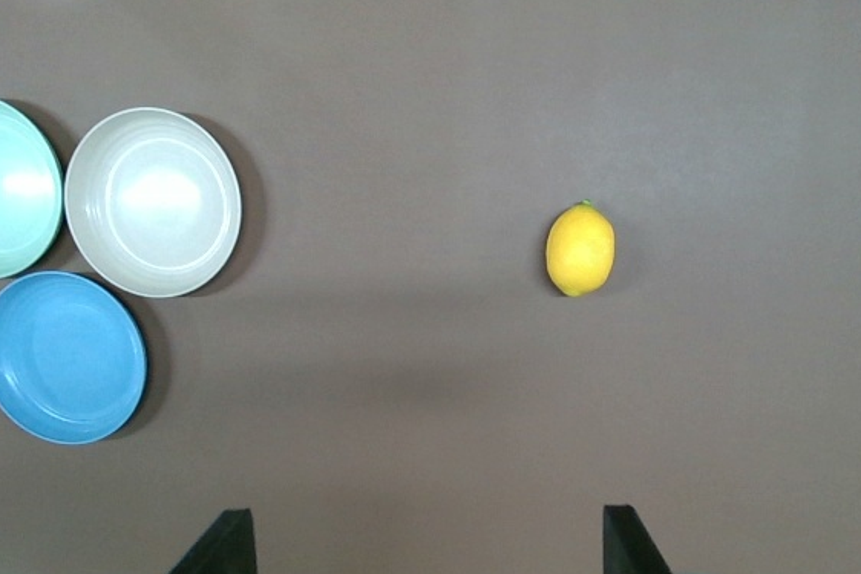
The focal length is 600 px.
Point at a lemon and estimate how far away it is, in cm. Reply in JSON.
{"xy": [582, 236], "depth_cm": 54.6}
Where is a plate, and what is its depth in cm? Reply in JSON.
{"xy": [62, 349], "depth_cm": 67.4}
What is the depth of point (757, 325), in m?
0.595
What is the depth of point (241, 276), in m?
0.647
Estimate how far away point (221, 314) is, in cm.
65.5
